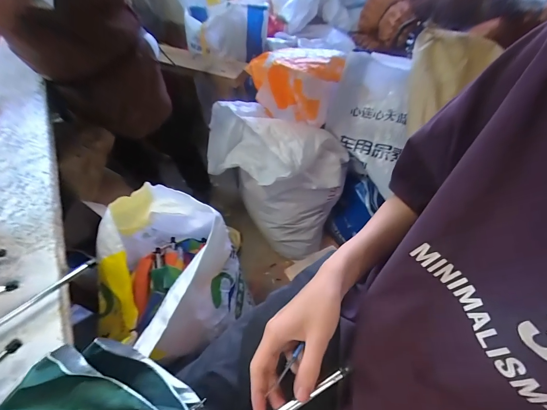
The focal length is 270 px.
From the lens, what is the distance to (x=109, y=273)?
564 mm

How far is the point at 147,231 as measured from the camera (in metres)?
0.72

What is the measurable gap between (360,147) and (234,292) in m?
0.72

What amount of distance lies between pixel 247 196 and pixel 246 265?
12.97 inches

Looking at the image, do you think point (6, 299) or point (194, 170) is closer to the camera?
point (6, 299)

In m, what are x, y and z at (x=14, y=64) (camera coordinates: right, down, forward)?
(-0.782, -0.426, 0.808)

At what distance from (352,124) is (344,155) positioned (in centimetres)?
12.7

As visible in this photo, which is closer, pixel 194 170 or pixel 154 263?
pixel 154 263

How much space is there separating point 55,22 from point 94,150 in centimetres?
51.0

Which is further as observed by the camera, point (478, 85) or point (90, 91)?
point (90, 91)

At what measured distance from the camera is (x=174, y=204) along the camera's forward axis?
59.6 centimetres

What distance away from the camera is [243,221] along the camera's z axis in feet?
4.59

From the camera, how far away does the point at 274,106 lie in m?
1.12

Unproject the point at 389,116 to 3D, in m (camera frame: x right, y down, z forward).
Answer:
(0.452, -0.345, 1.044)

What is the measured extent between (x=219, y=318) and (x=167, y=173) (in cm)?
100.6

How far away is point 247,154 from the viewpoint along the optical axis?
1.12 meters

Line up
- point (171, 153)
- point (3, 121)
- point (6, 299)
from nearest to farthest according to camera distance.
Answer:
point (6, 299) → point (3, 121) → point (171, 153)

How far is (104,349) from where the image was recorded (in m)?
0.31

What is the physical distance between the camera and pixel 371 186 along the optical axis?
1175 mm

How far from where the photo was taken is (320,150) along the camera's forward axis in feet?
3.40

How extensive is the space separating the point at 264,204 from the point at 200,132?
0.60 m

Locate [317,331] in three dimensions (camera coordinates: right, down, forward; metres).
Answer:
(0.043, 0.122, 0.259)

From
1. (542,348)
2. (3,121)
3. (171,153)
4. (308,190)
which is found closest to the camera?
(542,348)
